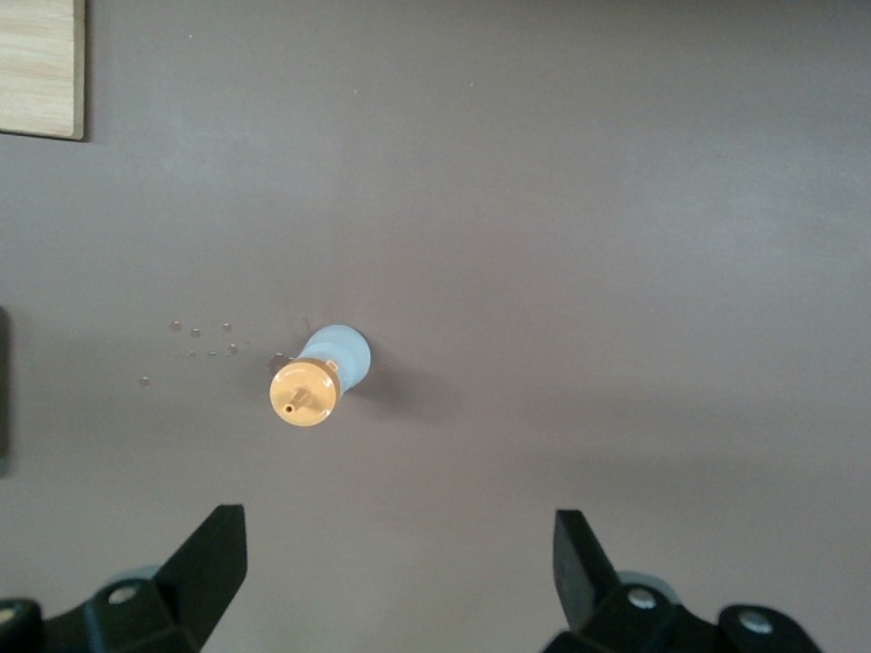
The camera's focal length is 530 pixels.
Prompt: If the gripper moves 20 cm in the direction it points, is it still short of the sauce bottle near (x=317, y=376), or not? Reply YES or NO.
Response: YES.

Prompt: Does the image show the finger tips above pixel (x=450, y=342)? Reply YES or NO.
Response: NO.

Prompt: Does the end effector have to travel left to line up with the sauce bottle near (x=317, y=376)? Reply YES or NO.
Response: YES.

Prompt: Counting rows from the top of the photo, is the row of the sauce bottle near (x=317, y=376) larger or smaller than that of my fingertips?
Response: Smaller.

